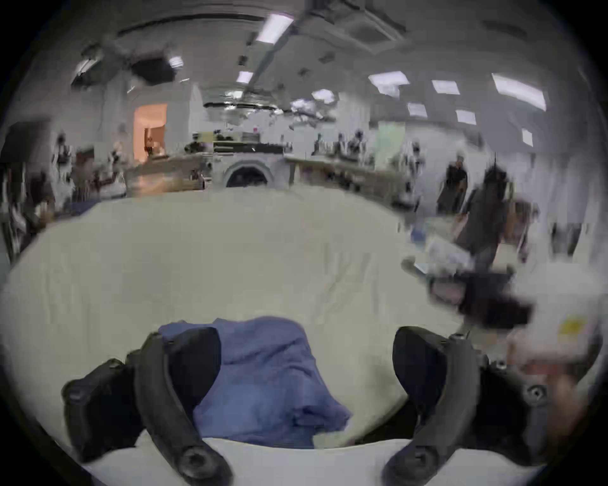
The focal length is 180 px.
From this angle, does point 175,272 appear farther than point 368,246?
No

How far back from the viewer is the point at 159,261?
12.62 inches

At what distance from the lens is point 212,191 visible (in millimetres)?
869

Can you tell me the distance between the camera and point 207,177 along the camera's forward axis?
50.09 inches

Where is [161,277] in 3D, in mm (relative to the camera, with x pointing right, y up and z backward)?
(-288, -68, -287)

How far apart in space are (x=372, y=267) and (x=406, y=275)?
120 mm

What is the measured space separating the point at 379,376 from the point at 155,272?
45.7 cm

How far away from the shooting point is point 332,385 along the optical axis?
0.197 m

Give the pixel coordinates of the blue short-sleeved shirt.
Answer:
[270,377]

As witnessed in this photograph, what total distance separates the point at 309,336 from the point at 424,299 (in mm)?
343

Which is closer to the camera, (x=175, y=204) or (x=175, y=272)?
(x=175, y=272)

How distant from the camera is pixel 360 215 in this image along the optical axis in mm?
982

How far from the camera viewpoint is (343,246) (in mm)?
571

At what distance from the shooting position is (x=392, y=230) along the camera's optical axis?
863 millimetres

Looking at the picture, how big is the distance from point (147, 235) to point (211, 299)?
1.073ft

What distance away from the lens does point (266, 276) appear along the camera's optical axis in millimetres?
372

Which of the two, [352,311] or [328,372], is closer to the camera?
[328,372]

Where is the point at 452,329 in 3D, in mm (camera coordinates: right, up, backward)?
(365, -212, -314)
